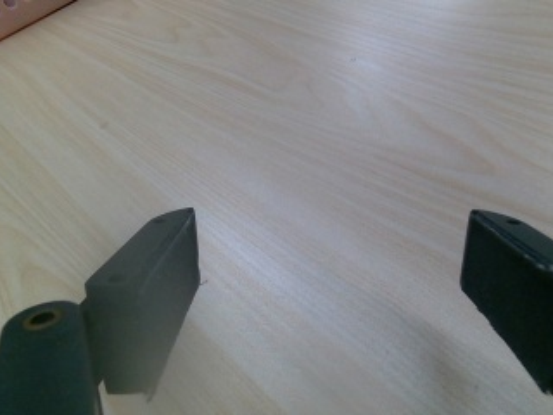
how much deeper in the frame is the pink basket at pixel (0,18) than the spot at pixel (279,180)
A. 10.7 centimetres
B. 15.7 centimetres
B. 15.7 centimetres
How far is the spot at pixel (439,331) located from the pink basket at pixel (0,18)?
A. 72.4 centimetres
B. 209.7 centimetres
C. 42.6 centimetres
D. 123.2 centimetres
C. 42.6 centimetres
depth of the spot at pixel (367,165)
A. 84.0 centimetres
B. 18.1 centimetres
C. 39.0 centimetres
B. 18.1 centimetres
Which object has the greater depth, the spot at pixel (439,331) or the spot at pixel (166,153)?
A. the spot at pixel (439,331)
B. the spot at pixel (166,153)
B. the spot at pixel (166,153)
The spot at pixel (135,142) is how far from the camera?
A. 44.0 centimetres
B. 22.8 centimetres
B. 22.8 centimetres
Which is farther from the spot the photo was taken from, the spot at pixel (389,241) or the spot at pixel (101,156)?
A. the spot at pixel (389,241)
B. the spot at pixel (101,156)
B. the spot at pixel (101,156)
